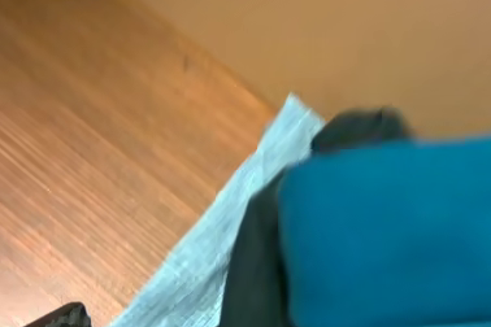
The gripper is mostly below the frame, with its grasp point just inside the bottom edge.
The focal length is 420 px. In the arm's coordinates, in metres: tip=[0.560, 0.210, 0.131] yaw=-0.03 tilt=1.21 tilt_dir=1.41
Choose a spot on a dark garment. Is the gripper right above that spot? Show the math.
Dark garment: pixel (247, 318)
Where the gripper would land: below the image
Gap right in the image: about 0.005 m
Gap up in the image: about 0.030 m
Image right, in the arm's axes = (cos(yaw), sin(yaw)) = (cos(-0.03), sin(-0.03)) = (1.000, -0.030)
Image up, in the arm's axes = (-sin(yaw), cos(yaw)) = (0.030, 1.000)
Move = gap right * image right + gap up * image up = 0.005 * (1.000, -0.030) + 0.030 * (0.030, 1.000) = (0.006, 0.030) m
Target = tip + move = (0.560, 0.210) + (0.006, 0.030) = (0.566, 0.240) m
Distance to move = sqrt(0.006^2 + 0.030^2) = 0.031 m
Lined up (within 0.02 m)? 0.031 >= 0.02, so no
